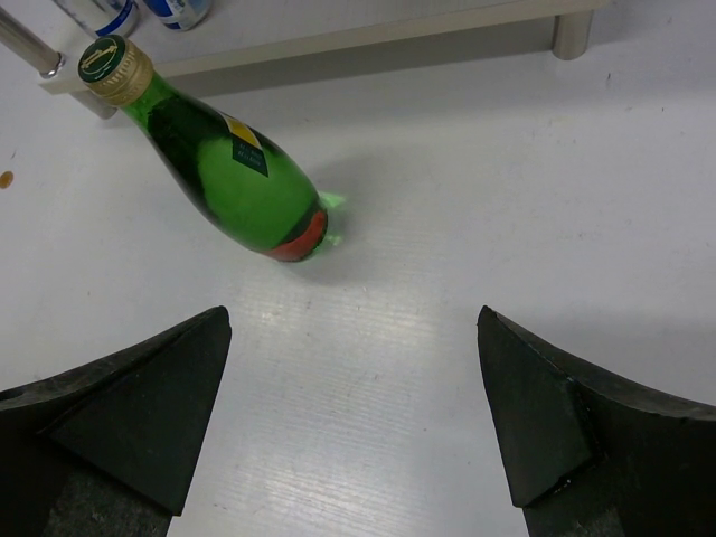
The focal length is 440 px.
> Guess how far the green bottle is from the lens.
approximately 24.3 cm
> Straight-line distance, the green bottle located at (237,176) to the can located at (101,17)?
approximately 26.1 cm
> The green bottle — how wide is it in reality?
approximately 4.4 cm
